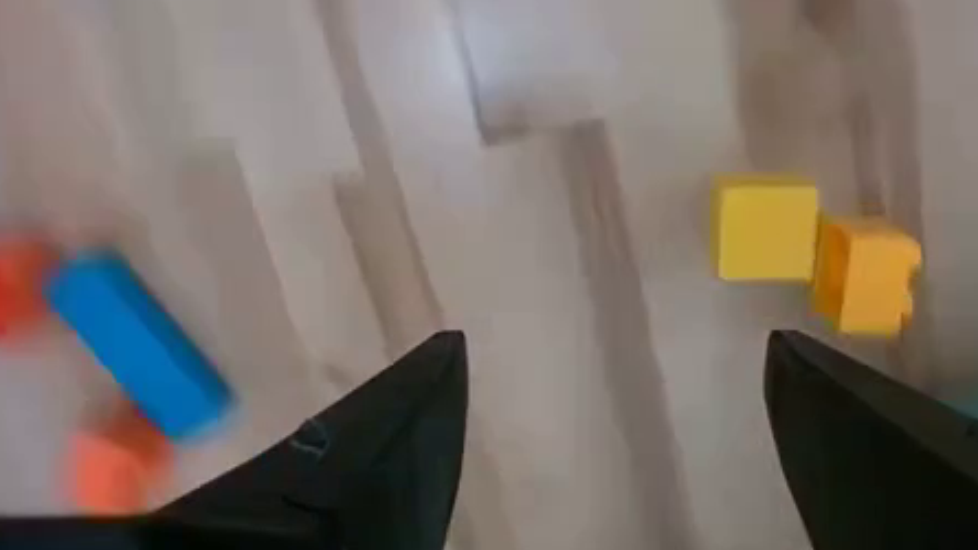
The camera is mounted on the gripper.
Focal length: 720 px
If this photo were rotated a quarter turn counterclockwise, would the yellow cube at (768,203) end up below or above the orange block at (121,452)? Above
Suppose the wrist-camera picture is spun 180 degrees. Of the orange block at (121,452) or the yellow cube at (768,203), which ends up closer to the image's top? The orange block
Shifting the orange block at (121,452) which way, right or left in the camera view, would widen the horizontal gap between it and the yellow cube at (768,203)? Left
